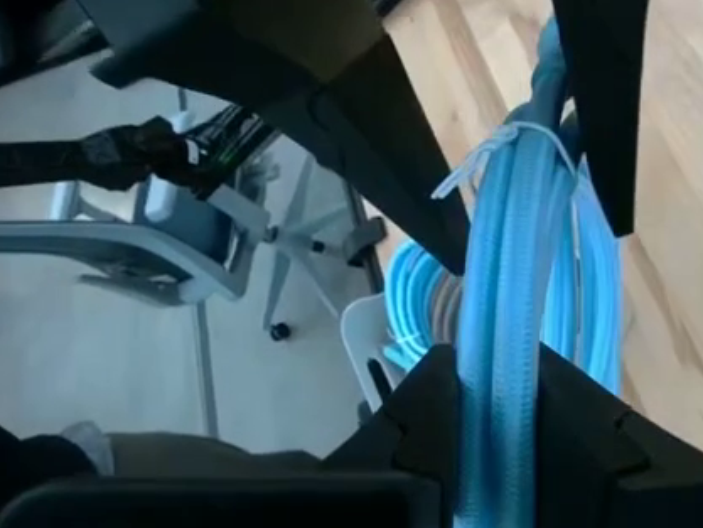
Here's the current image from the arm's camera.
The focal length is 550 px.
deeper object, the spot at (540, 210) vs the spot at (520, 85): The spot at (520, 85)
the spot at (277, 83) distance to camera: 4.0 inches
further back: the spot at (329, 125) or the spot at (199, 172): The spot at (199, 172)
